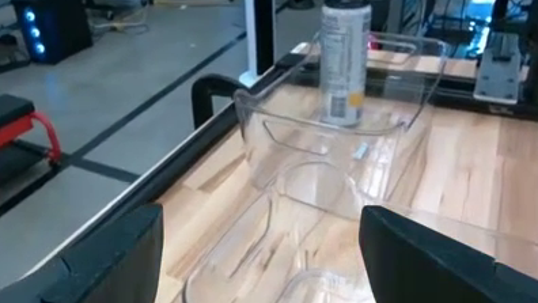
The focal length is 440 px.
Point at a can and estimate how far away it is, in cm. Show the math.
Location: (345, 29)
Endpoints: (321, 59), (366, 62)
Apparent span = √((366 - 321)² + (62 - 59)²) = 45 px
Physical span ≈ 5.7 cm
Distance from the camera = focal length · physical span / apparent span = 440 · 5.7 / 45 = 55.7 cm
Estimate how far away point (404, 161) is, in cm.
53.1
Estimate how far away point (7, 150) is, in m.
2.096
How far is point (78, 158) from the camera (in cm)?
221.3
